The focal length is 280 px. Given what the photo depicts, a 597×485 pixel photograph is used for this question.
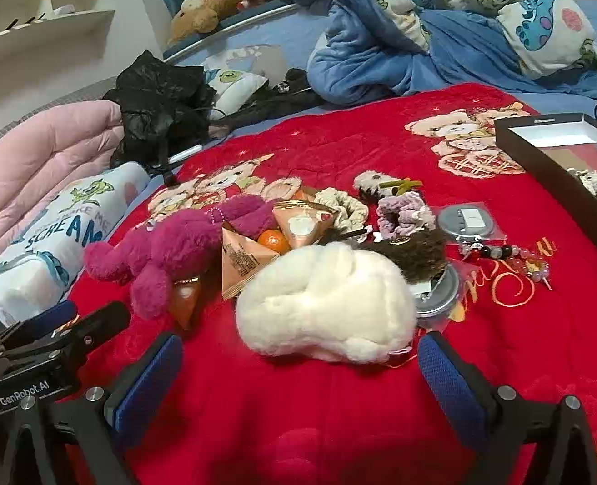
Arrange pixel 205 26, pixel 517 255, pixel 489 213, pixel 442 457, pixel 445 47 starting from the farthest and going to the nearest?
pixel 205 26 > pixel 445 47 > pixel 489 213 > pixel 517 255 > pixel 442 457

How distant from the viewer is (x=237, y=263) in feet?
0.746

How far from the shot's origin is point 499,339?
13.4cm

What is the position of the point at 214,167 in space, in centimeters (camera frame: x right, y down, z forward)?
(-19.6, -17.7, 61.8)

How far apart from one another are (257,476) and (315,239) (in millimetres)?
178

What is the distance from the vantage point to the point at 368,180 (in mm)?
294

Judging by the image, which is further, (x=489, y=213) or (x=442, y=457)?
(x=489, y=213)

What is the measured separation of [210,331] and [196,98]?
3.760ft

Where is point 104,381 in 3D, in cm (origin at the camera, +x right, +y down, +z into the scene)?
(-18.7, 13.1, 19.7)

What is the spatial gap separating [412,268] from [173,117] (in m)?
0.990

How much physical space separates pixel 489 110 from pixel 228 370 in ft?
1.988

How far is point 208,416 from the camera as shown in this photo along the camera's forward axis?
0.156 metres

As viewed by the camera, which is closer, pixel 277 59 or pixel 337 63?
pixel 337 63

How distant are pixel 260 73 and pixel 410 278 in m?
1.342

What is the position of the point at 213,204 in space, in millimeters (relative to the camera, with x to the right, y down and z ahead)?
(-140, -63, 443)

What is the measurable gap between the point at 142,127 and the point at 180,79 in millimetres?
380

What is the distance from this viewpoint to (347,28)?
2.154 feet

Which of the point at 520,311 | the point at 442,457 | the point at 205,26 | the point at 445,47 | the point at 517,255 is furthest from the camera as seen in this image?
the point at 205,26

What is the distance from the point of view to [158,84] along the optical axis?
3.146 ft

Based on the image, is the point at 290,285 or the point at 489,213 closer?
the point at 290,285

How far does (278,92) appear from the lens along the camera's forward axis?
100.0cm

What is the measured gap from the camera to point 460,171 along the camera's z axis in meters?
0.298

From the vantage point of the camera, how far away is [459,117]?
434mm
